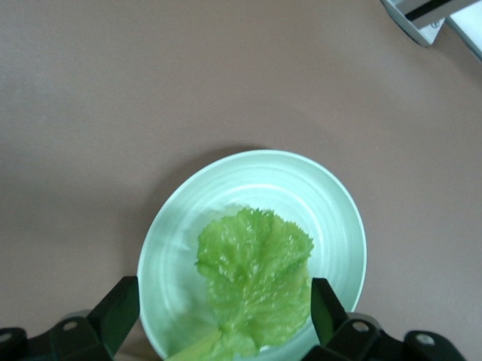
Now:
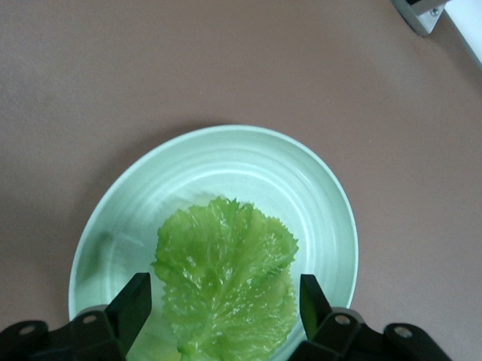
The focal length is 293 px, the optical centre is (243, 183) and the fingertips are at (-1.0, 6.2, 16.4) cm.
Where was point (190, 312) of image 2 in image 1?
[226, 300]
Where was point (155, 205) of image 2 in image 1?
[195, 216]
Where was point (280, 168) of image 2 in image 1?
[296, 179]
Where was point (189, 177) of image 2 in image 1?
[220, 192]
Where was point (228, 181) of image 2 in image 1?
[252, 193]
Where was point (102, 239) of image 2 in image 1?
[156, 246]
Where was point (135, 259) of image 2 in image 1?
[182, 260]
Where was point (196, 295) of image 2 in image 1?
[230, 286]
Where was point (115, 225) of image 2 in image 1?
[165, 234]
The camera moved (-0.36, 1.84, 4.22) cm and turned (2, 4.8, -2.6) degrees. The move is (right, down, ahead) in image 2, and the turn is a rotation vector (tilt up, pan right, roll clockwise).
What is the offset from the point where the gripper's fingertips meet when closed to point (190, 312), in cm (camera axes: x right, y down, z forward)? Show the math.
Same point in image 1: (226, 300)
Lens distortion: small
With the camera's turn undone = (226, 300) rotated by (-2, -4.8, 2.6) degrees = (195, 312)
Parallax in x = 195 - 190 = 5 px, too small to triangulate
Depth ~ 17.9 cm
Right of the camera = (x - centre x) * depth / focal length = (190 - 243) * 17.9 / 293 = -3.2 cm
Down from the camera = (y - centre y) * depth / focal length = (312 - 183) * 17.9 / 293 = 7.9 cm
From the fingertips = (right, down, depth) - fingertips = (-3.2, 7.9, 17.9) - (-1.0, 6.2, 16.4) = (-2.2, 1.7, 1.5) cm
Is that point where the fingertips would close? maybe
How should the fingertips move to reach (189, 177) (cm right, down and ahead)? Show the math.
Same point in image 1: (220, 192)
Lens distortion: small
With the camera's turn undone = (220, 192) rotated by (-2, -4.8, 2.6) degrees = (194, 201)
Parallax in y = 201 - 177 = 24 px
Pixels from centre = 201 - 183 = 18 px
Depth = (focal length * move down - pixels from centre * move ahead) / parallax = (293 * 1.84 - 18 * 4.22) / 24 = (539.12 - 75.96) / 24 = 463.16 / 24 = 19.3 cm
Right of the camera = (x - centre x) * depth / focal length = (189 - 243) * 19.3 / 293 = -3.6 cm
Down from the camera = (y - centre y) * depth / focal length = (177 - 183) * 19.3 / 293 = -0.4 cm
From the fingertips = (right, down, depth) - fingertips = (-3.6, -0.4, 19.3) - (-1.0, 6.2, 16.4) = (-2.6, -6.6, 2.9) cm
Is that point where the fingertips would close? no
